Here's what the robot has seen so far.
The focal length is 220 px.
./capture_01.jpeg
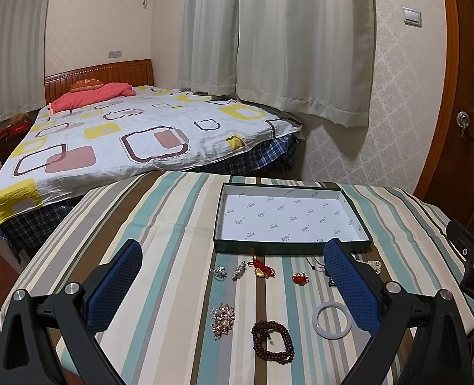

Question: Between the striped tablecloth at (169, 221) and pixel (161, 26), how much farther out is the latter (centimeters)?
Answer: 147.2 cm

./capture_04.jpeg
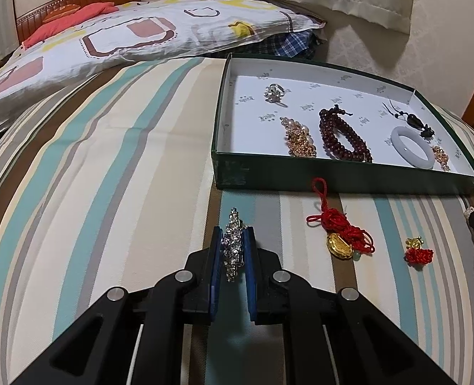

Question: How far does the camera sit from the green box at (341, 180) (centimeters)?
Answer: 14.8 cm

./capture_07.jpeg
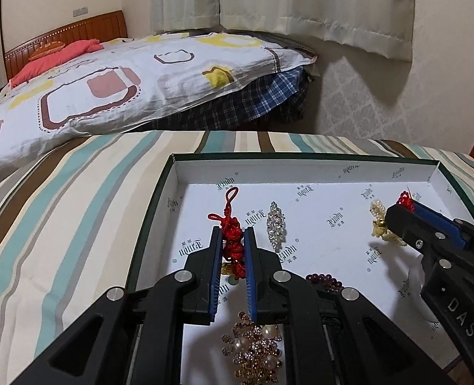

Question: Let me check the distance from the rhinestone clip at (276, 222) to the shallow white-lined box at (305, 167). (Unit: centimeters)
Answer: 6.4 cm

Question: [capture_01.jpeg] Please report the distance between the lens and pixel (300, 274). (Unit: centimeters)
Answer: 36.7 cm

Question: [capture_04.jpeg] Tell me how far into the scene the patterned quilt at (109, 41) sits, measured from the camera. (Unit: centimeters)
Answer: 39.3 cm

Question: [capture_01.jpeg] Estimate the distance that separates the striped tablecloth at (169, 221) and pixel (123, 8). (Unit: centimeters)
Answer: 286.9 cm

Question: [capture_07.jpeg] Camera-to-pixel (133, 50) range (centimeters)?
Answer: 69.9 cm

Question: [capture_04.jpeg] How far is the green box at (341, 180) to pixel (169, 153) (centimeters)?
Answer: 14.1 cm

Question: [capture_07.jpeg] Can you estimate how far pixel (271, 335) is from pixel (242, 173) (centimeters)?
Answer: 14.3 cm

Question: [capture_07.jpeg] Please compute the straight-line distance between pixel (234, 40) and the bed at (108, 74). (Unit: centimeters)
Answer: 50.7 cm

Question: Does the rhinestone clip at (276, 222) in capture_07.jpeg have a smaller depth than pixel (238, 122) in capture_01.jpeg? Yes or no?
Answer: yes

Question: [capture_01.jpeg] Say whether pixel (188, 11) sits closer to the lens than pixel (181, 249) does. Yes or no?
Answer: no

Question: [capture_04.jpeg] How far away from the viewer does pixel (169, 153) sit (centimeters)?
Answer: 18.1 cm

